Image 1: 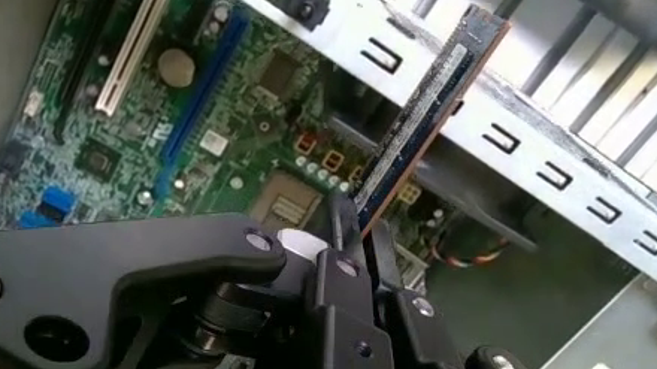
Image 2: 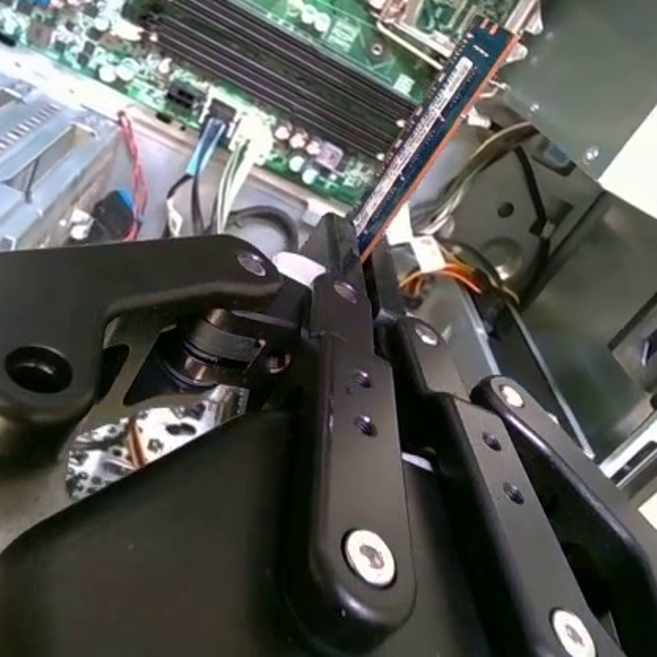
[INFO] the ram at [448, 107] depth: 13.3 cm
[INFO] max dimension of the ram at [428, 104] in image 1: 5.4 cm
